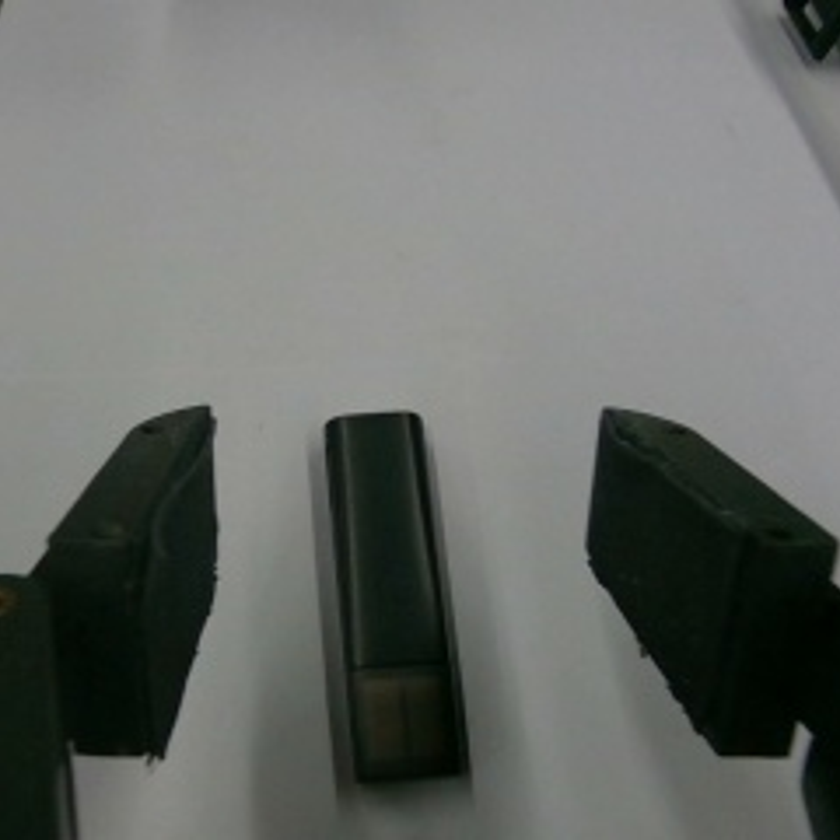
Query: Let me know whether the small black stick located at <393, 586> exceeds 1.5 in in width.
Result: No
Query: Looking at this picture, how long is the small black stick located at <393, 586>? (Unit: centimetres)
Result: ~6.0 cm
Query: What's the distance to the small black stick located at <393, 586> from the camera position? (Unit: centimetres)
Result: ~12.4 cm
